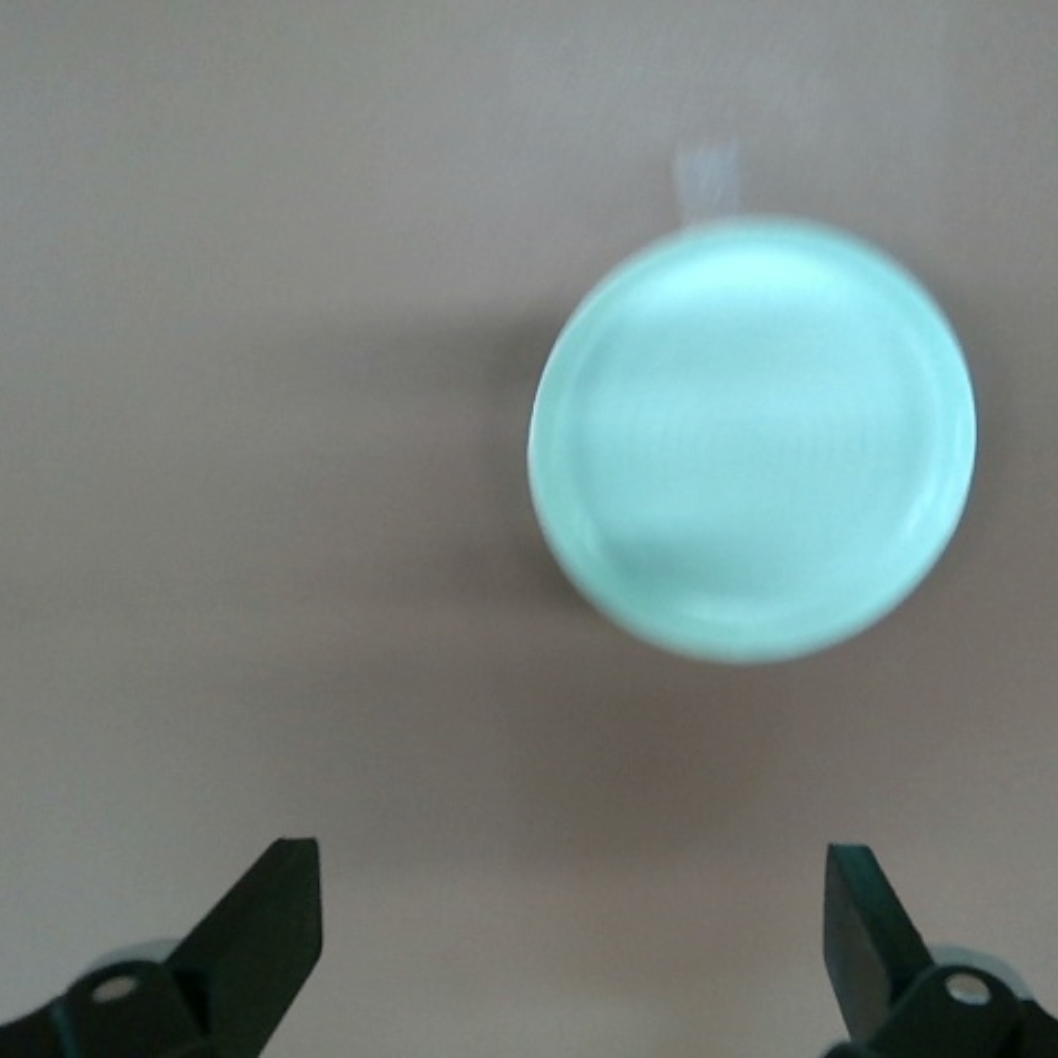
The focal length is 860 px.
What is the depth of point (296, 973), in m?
0.14
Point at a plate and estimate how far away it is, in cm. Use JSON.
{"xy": [750, 430], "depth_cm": 36.5}
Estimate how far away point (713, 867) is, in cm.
45.4
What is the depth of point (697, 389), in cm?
35.8
